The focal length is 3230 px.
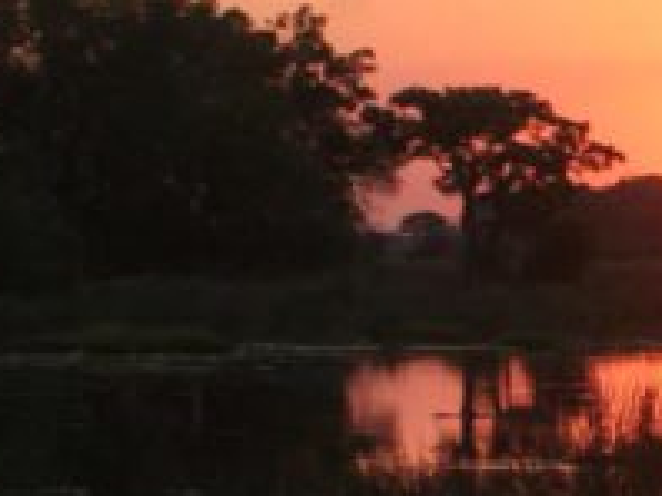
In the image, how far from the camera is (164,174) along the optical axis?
70.2 metres

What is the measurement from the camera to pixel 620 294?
220 feet

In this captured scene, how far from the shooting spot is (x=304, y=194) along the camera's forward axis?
71374mm

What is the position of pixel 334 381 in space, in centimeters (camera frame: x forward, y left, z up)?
(4019, -6, -163)

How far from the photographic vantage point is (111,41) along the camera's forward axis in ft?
231

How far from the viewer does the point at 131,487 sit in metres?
19.8

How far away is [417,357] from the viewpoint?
4848 cm

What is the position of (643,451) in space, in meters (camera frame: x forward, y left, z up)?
(17.76, -1.70, -1.12)

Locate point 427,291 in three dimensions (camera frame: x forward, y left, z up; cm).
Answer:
(6754, -199, -89)

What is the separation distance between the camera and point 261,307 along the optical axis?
55.4 m

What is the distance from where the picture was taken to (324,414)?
32.2m

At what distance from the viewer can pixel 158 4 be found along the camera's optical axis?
71.4 m
